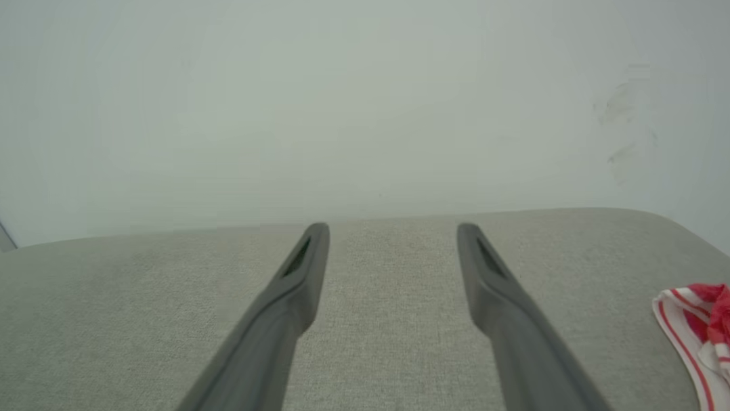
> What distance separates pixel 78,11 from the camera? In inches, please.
Maybe 23.9 in.
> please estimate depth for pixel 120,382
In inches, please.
That's 10.3 in.
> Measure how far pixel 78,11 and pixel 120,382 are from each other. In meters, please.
Best guess: 0.673 m.
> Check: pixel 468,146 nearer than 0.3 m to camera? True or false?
false
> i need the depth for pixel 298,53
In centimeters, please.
Estimated at 57.6 cm.
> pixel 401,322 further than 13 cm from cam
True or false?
true
